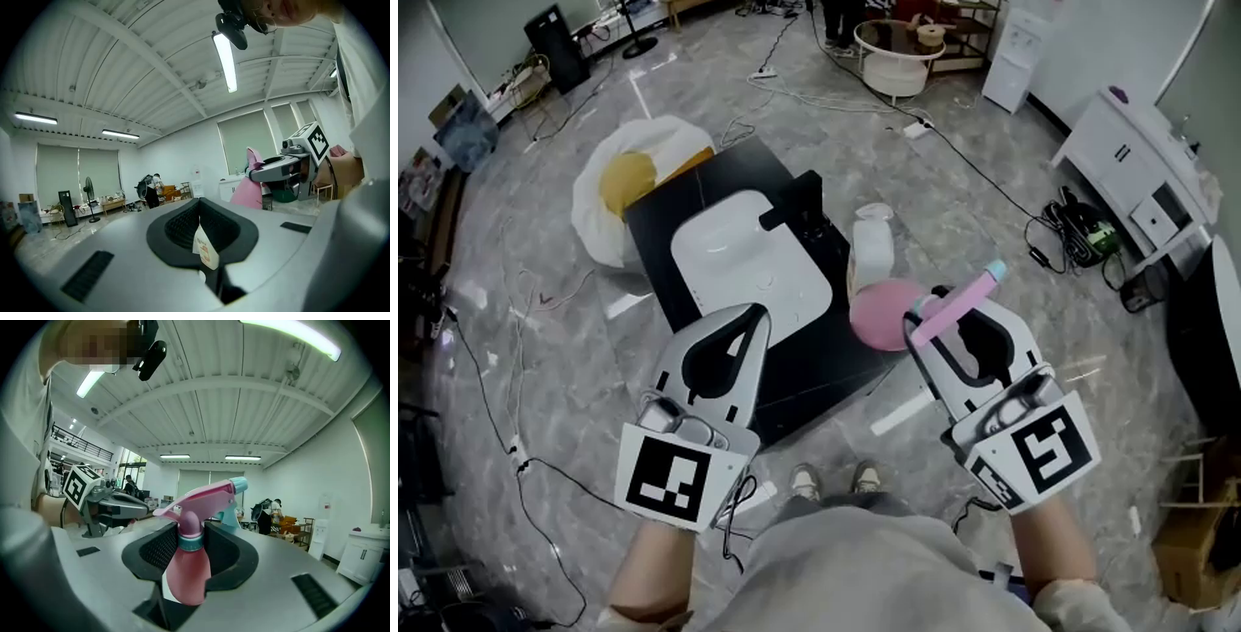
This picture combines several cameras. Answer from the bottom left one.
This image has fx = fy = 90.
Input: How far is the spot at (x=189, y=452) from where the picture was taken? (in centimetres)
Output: 362.8 cm
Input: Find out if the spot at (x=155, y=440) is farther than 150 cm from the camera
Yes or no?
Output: yes
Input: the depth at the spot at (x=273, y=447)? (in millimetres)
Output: 2288 mm
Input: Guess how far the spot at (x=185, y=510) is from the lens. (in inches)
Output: 3.8 in
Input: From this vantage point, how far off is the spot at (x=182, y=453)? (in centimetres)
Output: 367.9 cm
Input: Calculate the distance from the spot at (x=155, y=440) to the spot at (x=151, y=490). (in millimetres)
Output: 3129 mm
